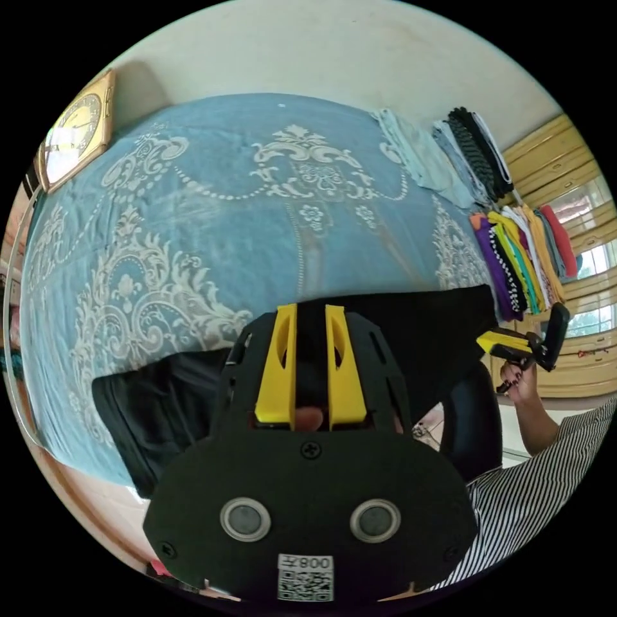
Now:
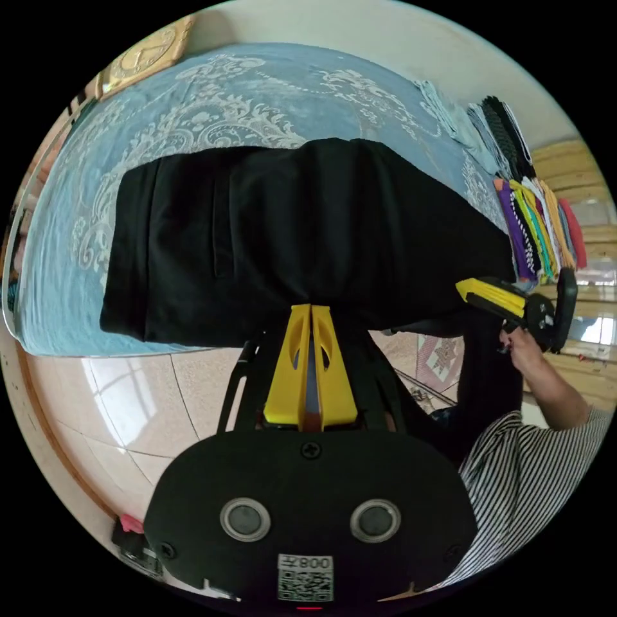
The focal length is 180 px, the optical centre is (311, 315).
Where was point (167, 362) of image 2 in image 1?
hidden
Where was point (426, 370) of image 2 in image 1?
hidden
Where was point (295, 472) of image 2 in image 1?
on the gripper
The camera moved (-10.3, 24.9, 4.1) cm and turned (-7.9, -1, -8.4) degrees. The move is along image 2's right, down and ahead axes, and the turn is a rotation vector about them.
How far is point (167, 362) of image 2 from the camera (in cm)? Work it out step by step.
Match in image 1: hidden, so can't triangulate
Estimated depth ≈ 73.8 cm
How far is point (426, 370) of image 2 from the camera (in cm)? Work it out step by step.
Match in image 1: hidden, so can't triangulate
Estimated depth ≈ 119.4 cm
